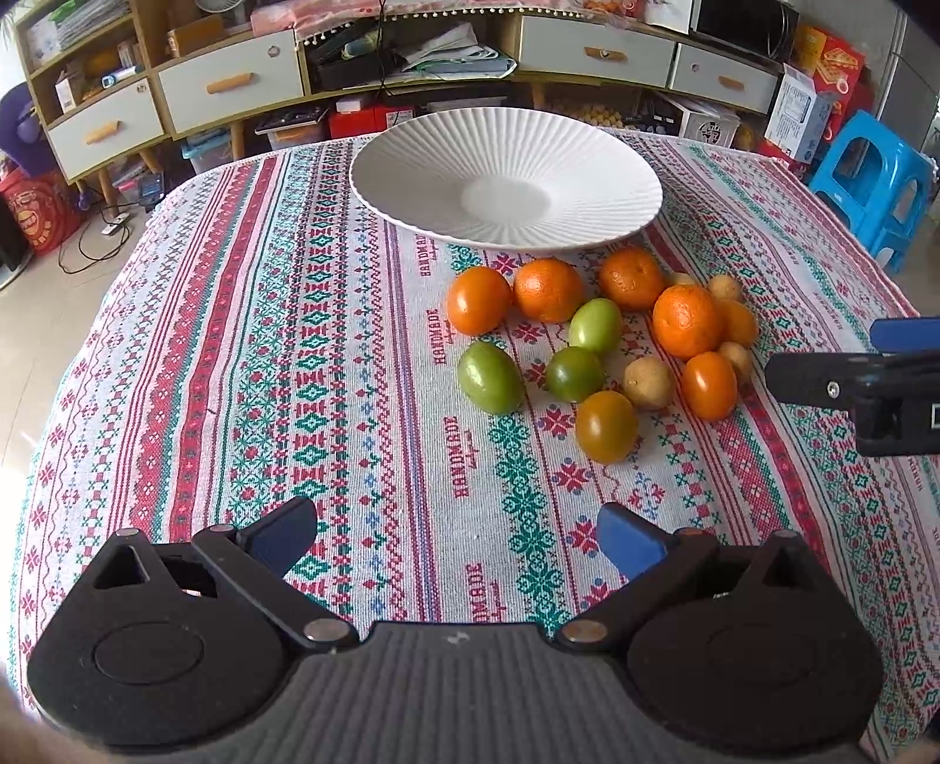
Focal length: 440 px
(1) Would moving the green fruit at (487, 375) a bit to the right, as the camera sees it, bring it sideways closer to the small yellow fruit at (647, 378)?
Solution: Yes
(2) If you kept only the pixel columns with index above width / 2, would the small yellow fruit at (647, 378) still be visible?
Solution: Yes
